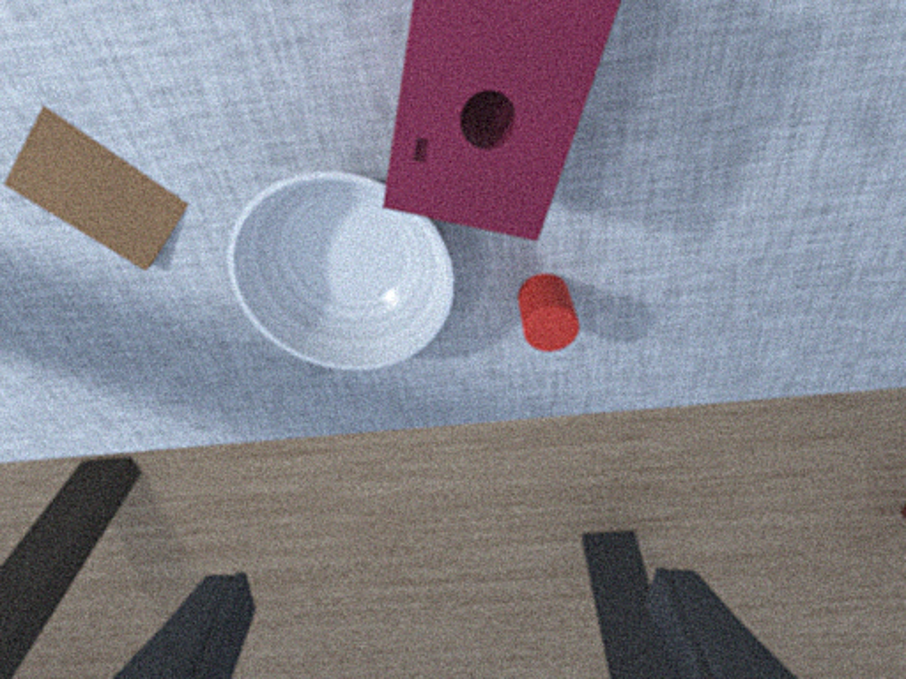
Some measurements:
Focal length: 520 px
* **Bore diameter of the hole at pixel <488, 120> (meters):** 0.02
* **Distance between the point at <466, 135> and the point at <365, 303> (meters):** 0.14
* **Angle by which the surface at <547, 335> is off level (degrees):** 0
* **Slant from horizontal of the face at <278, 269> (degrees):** 45
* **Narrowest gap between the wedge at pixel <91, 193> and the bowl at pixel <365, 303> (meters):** 0.05
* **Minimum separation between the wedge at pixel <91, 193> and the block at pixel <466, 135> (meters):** 0.12
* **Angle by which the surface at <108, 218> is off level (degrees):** 9
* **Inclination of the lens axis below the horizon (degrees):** 54
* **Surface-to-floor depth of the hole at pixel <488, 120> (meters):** 0.03
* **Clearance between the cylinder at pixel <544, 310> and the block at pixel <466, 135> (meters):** 0.06
